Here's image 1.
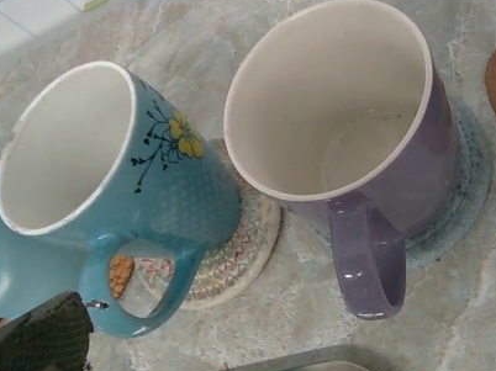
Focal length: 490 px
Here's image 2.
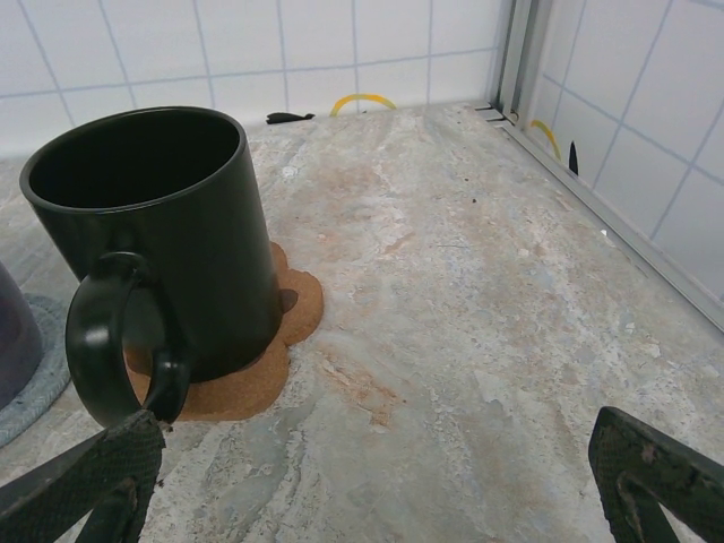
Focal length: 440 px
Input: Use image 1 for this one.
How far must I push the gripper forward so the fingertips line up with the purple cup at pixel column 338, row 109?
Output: 16.2 cm
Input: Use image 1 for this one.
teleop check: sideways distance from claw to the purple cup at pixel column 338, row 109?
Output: Right 1.0 cm
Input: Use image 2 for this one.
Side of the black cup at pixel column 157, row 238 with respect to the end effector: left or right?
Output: Left
